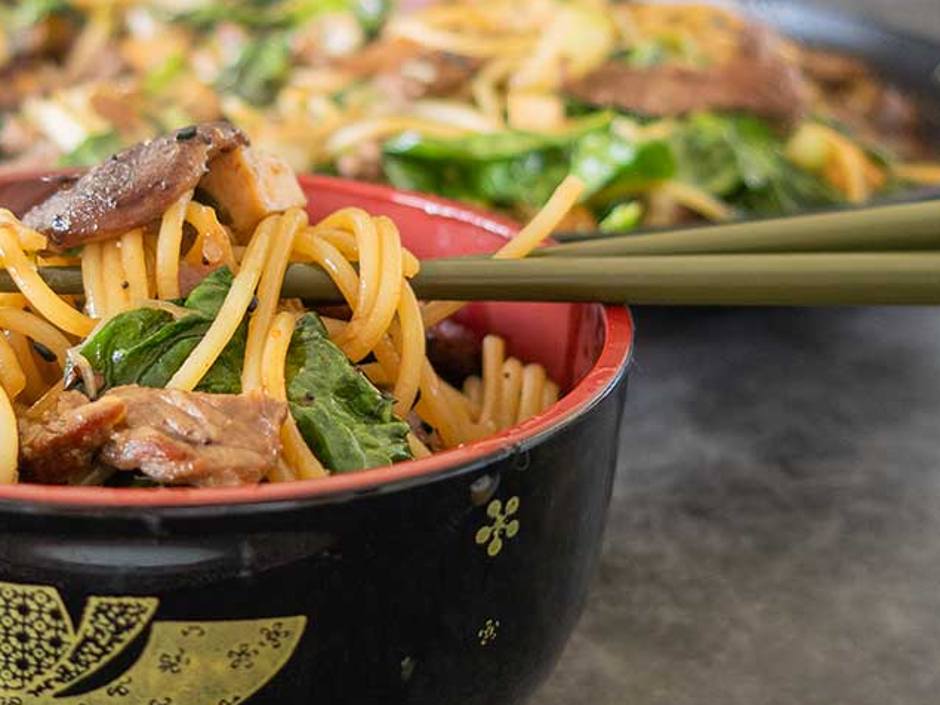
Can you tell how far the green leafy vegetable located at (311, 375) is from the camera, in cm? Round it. 31 cm.
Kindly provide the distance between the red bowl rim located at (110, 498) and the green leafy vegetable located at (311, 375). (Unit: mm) 58 mm.
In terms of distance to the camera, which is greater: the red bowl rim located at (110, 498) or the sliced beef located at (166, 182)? The sliced beef.
